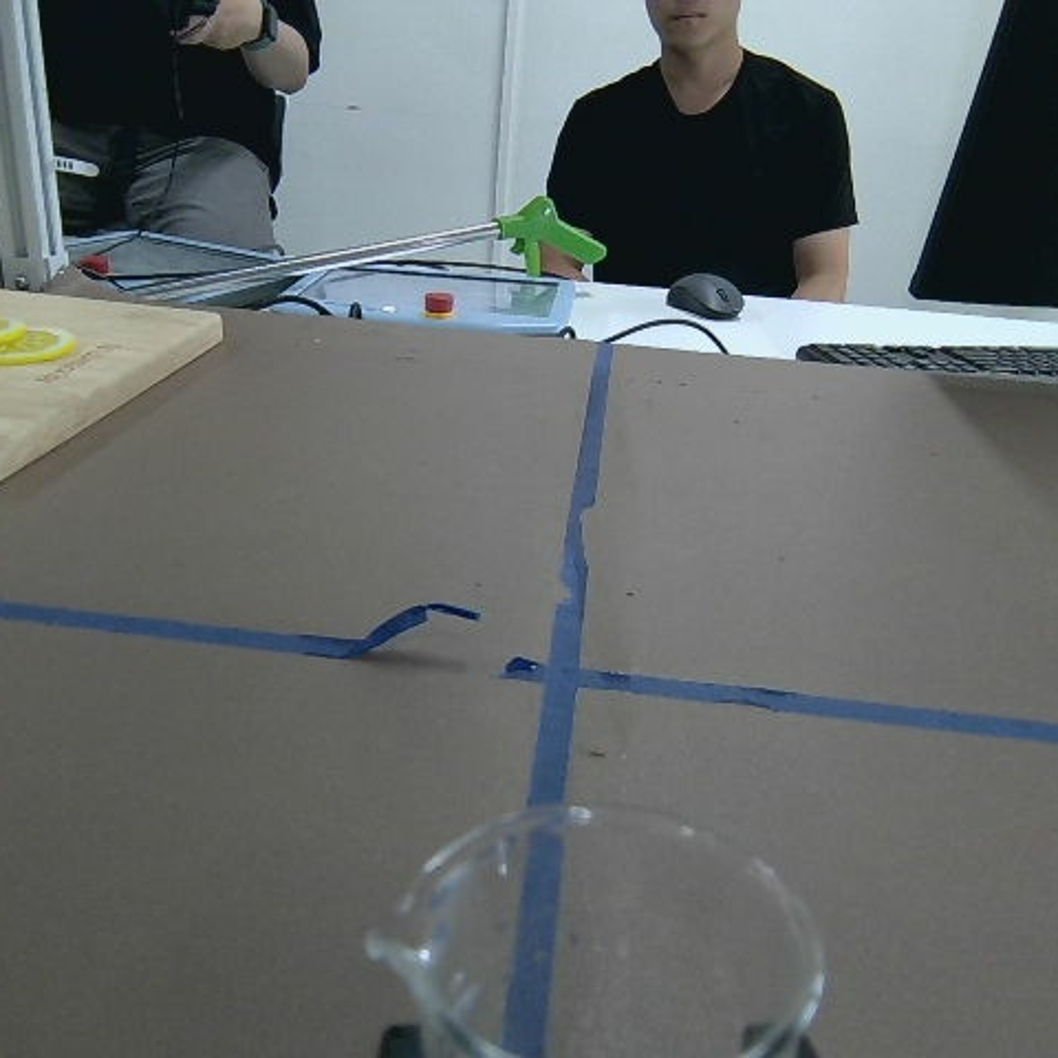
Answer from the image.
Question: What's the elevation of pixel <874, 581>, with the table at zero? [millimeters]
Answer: 0 mm

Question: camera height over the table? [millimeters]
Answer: 180 mm

